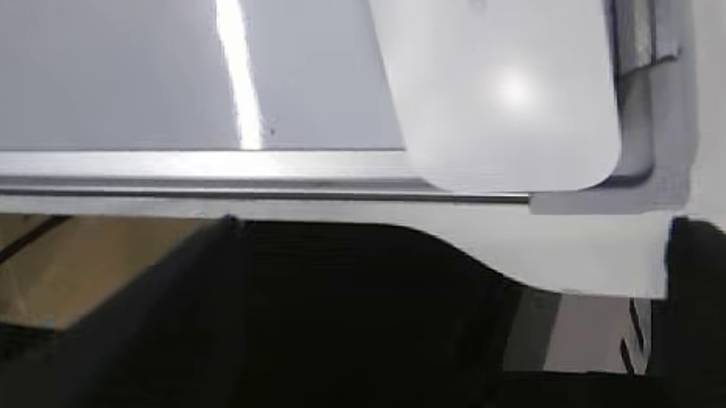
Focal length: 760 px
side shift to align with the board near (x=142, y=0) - 4 in left
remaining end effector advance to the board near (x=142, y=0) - 6 in
